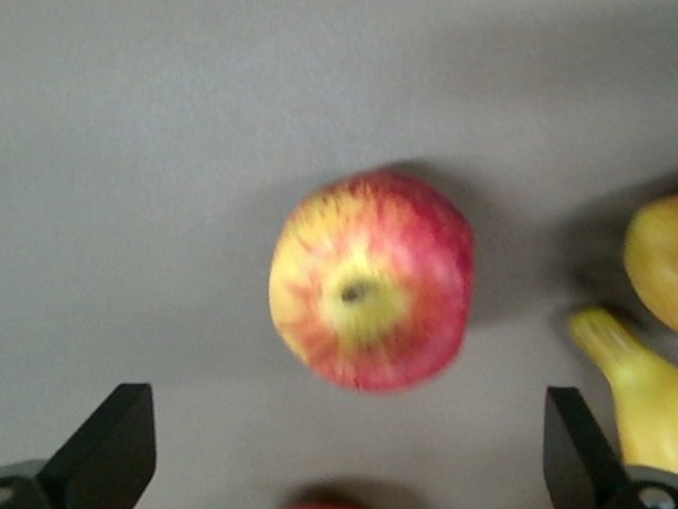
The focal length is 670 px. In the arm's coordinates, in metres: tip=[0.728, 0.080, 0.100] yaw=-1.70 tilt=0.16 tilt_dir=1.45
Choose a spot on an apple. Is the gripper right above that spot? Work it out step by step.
Apple: pixel (372, 266)
Spot straight below the gripper: (379, 358)
Error right in the picture ≈ -0.002 m
Error up in the picture ≈ 0.029 m
Picture right, in the arm's axes = (cos(yaw), sin(yaw)) = (cos(-1.70), sin(-1.70)) = (-0.129, -0.992)
Picture up, in the arm's axes = (-sin(yaw), cos(yaw)) = (0.992, -0.129)
Move = error right × picture right + error up × picture up = -0.002 × (-0.129, -0.992) + 0.029 × (0.992, -0.129) = (0.029, -0.002) m
Target = tip + move = (0.728, 0.080) + (0.029, -0.002) = (0.757, 0.078) m
Length of the move = √(0.029² + (-0.002)²) = 0.029 m
Lined up (within 0.02 m)? 0.029 ≥ 0.02, so no
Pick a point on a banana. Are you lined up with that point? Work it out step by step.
Banana: pixel (672, 429)
Spot straight below the gripper: (379, 358)
Error right in the picture ≈ 0.098 m
Error up in the picture ≈ -0.037 m
Picture right, in the arm's axes = (cos(yaw), sin(yaw)) = (cos(-1.70), sin(-1.70)) = (-0.129, -0.992)
Picture up, in the arm's axes = (-sin(yaw), cos(yaw)) = (0.992, -0.129)
Move = error right × picture right + error up × picture up = 0.098 × (-0.129, -0.992) + (-0.037) × (0.992, -0.129) = (-0.049, -0.092) m
Target = tip + move = (0.728, 0.080) + (-0.049, -0.092) = (0.679, -0.012) m
Length of the move = √((-0.049)² + (-0.092)²) = 0.104 m
Lined up (within 0.02 m)? 0.104 ≥ 0.02, so no
